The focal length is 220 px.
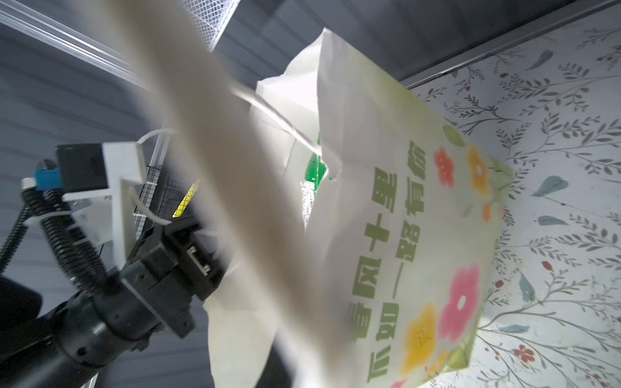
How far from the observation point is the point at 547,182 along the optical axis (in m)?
0.264

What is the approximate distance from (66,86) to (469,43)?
90.5 centimetres

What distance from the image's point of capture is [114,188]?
156 mm

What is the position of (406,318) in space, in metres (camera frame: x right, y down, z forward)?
(0.059, 0.066, 0.119)

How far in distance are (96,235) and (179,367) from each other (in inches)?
5.72

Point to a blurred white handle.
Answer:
(235, 201)

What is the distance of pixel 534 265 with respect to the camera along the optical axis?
0.837ft

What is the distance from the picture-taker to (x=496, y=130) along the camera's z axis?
0.315 m

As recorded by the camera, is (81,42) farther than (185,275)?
Yes

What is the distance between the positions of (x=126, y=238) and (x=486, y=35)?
0.562 metres

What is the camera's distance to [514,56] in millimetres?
319

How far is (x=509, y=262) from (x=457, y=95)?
25.5 cm

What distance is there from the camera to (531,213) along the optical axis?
0.879ft

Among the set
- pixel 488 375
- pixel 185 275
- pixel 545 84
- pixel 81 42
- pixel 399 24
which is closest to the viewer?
pixel 185 275

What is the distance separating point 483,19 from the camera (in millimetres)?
344

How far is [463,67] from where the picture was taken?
375 mm

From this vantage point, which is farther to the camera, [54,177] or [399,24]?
[399,24]

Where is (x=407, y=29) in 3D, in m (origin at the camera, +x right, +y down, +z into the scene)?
(0.190, -0.263, 0.383)
